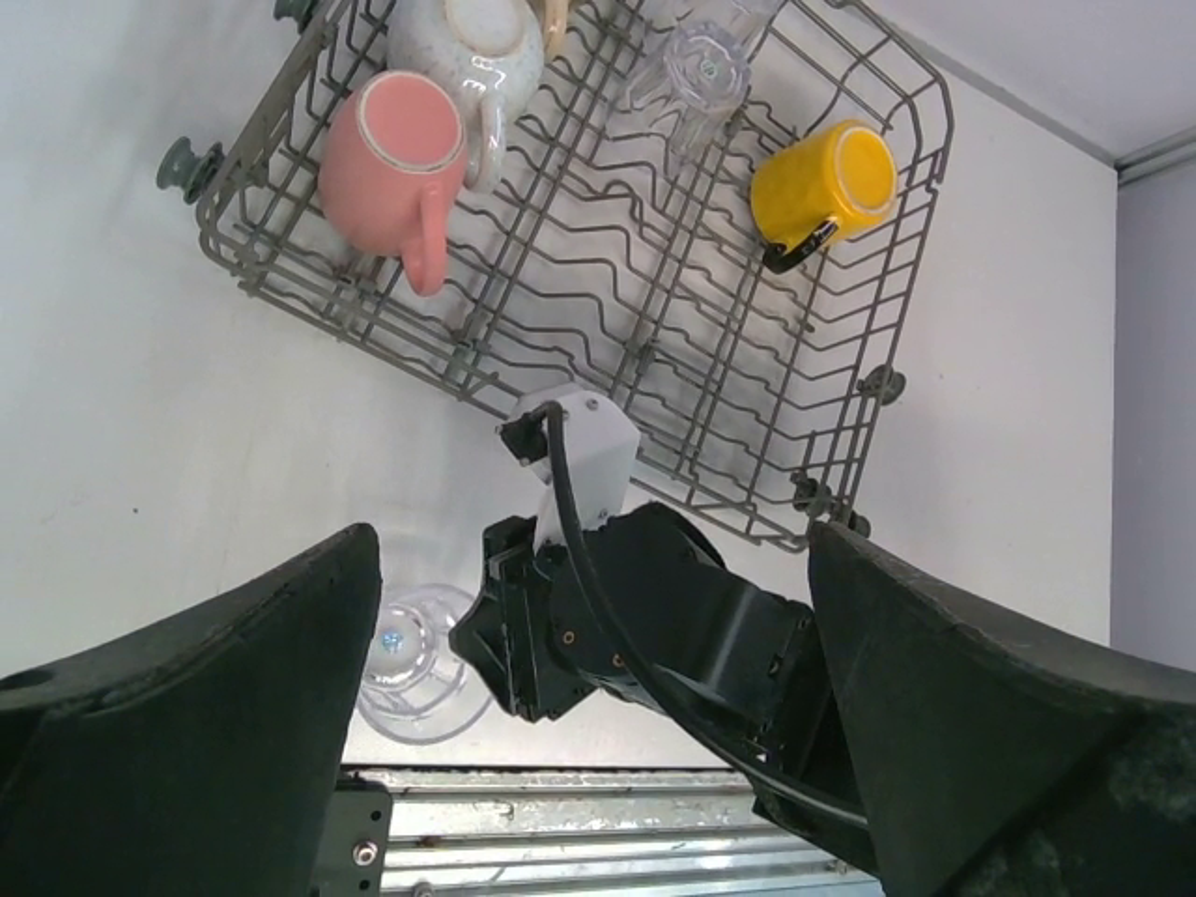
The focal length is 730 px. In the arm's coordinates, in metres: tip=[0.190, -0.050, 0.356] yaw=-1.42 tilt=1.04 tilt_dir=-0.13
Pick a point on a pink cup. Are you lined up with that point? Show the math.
Pink cup: at (393, 172)
Going straight down, the gripper lands at: (363, 532)
Gap right in the image ≈ -0.005 m, after correcting for the viewing angle (in raw pixels, the point is right of the landing spot)
Gap up in the image ≈ 0.189 m
Image right, in the arm's axes = (cos(yaw), sin(yaw)) = (cos(-1.42), sin(-1.42)) = (0.150, -0.989)
Image up, in the arm's axes = (-sin(yaw), cos(yaw)) = (0.989, 0.150)
Move = gap right · image right + gap up · image up = -0.005 · (0.150, -0.989) + 0.189 · (0.989, 0.150) = (0.186, 0.033) m
New position = tip + move = (0.190, -0.050) + (0.186, 0.033) = (0.376, -0.017) m
Length of the move = √(0.186² + 0.033²) = 0.189 m
Lined up (within 0.02 m)? 0.189 ≥ 0.02, so no
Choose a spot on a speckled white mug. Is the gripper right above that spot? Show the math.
Speckled white mug: at (479, 47)
Going straight down, the gripper lands at: (363, 532)
Gap right in the image ≈ 0.044 m
Gap up in the image ≈ 0.283 m
Image right, in the arm's axes = (cos(yaw), sin(yaw)) = (cos(-1.42), sin(-1.42)) = (0.150, -0.989)
Image up, in the arm's axes = (-sin(yaw), cos(yaw)) = (0.989, 0.150)
Move = gap right · image right + gap up · image up = 0.044 · (0.150, -0.989) + 0.283 · (0.989, 0.150) = (0.286, -0.001) m
New position = tip + move = (0.190, -0.050) + (0.286, -0.001) = (0.476, -0.051) m
Length of the move = √(0.286² + (-0.001)²) = 0.286 m
Lined up (within 0.02 m)? 0.286 ≥ 0.02, so no
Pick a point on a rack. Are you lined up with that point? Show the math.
Rack: at (604, 271)
Going straight down, the gripper lands at: (363, 532)
Gap right in the image ≈ 0.171 m
Gap up in the image ≈ 0.196 m
Image right, in the arm's axes = (cos(yaw), sin(yaw)) = (cos(-1.42), sin(-1.42)) = (0.150, -0.989)
Image up, in the arm's axes = (-sin(yaw), cos(yaw)) = (0.989, 0.150)
Move = gap right · image right + gap up · image up = 0.171 · (0.150, -0.989) + 0.196 · (0.989, 0.150) = (0.219, -0.140) m
New position = tip + move = (0.190, -0.050) + (0.219, -0.140) = (0.409, -0.190) m
Length of the move = √(0.219² + (-0.140)²) = 0.260 m
Lined up (within 0.02 m)? 0.260 ≥ 0.02, so no
